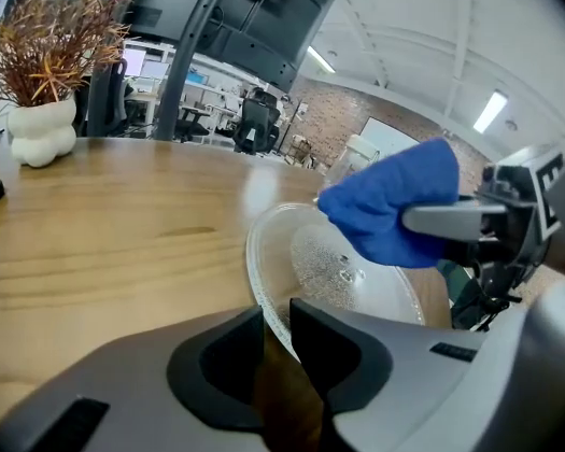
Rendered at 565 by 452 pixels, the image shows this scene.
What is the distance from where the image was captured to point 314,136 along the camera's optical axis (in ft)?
12.430

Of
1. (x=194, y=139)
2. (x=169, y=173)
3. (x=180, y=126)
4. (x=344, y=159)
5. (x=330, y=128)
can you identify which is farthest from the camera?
(x=330, y=128)

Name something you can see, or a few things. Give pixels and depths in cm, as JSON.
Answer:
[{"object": "cloth", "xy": [393, 211], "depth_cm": 13.2}]

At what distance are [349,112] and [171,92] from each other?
13.667 feet

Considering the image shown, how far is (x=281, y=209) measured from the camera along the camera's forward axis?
8.87 inches

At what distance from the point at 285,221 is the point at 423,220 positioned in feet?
0.490

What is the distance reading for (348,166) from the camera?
313 mm

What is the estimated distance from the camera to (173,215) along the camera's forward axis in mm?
142

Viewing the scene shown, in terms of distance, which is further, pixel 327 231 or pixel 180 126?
pixel 180 126

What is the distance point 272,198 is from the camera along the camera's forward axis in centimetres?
26.2

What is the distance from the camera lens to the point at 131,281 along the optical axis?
8.0cm

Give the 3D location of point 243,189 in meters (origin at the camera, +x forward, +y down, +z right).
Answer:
(0.245, -0.056, -0.060)

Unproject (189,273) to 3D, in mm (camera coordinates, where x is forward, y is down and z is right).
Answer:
(107, 36, -68)

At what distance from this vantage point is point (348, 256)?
0.207m

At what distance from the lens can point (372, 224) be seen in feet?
0.442

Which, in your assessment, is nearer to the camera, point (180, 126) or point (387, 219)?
point (387, 219)

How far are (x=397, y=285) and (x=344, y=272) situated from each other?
3.88 inches

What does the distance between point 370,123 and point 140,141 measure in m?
3.347
